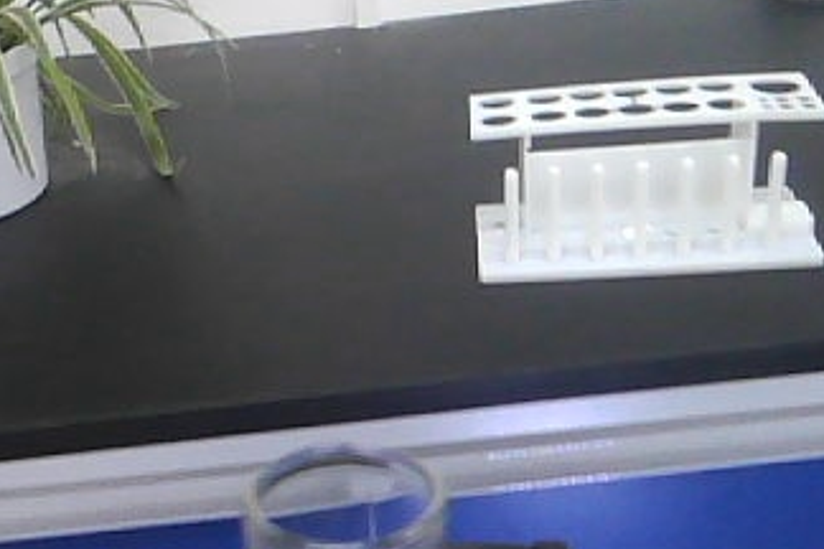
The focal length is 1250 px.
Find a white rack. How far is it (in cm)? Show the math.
Location: (675, 204)
Edges: (647, 83), (656, 273)
Size in pixels = sqrt((656 - 647)**2 + (273 - 83)**2) = 190 px
Actual size ~ 12.7 cm
Depth = focal length * actual size / size in pixels = 1250 * 12.7 / 190 = 83.6 cm
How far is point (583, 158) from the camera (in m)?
0.82
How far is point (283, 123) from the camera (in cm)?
111.5
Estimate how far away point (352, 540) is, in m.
0.11
